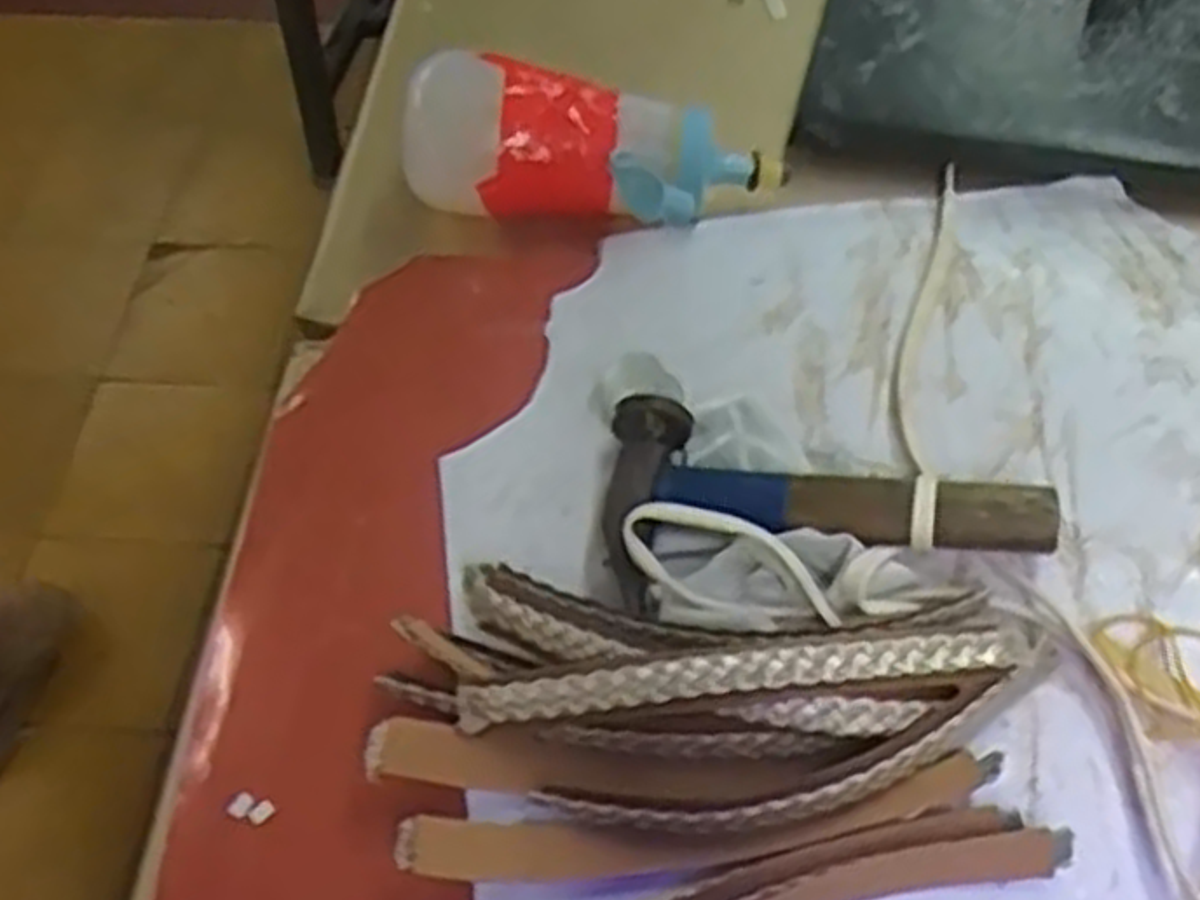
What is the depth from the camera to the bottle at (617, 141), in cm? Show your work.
Edges: (402, 124), (784, 179)
Physical span parallel to the image plane ~ 16.3 cm
Apparent span = sqrt((784 - 402)**2 + (179 - 124)**2) = 386 px
Focal length ~ 1270 px
Depth = focal length * physical span / apparent span = 1270 * 16.3 / 386 = 53.6 cm
